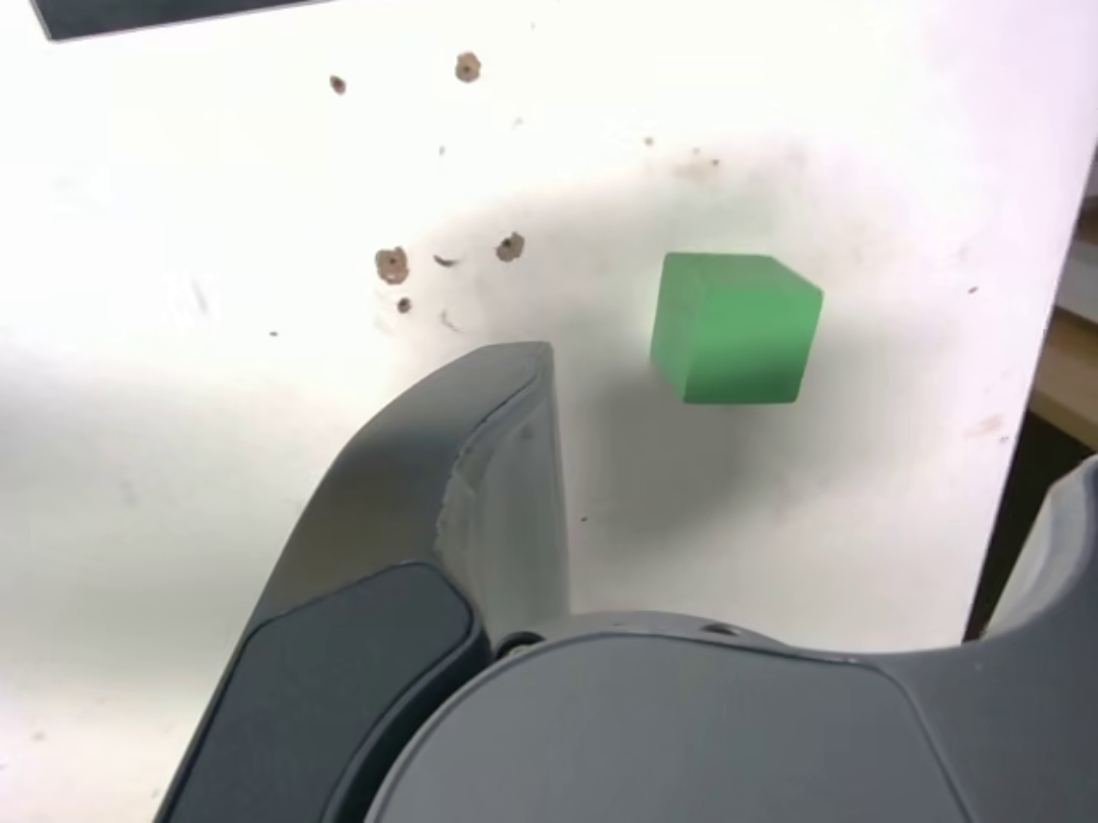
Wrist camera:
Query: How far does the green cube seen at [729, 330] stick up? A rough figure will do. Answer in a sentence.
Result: Its top is 4 centimetres up.
